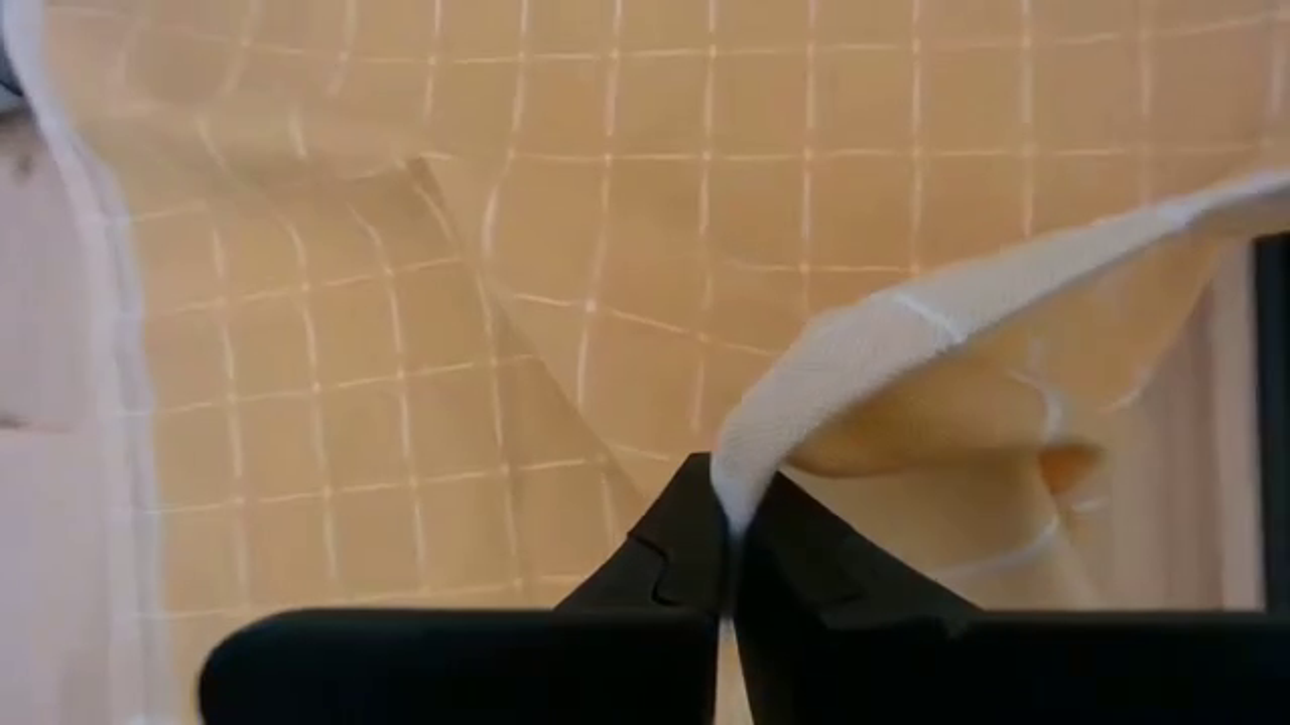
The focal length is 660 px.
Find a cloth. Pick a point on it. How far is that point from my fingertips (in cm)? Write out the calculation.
Where the fingertips would meet: pixel (710, 483), depth ≈ 11.0 cm
Cloth: pixel (480, 222), depth ≈ 21.2 cm
Forward = object depth - fingertip depth = 21.2 - 11.0 = 10.2 cm
Right of the fingertips ≈ -6.5 cm
Down from the fingertips ≈ -6.7 cm
Total distance = √(forward² + right² + down²) = √(10.2² + (-6.5)² + (-6.7)²) = 13.8 cm
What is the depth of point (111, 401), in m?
0.226
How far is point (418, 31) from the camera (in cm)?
22.3
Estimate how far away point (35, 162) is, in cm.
24.1
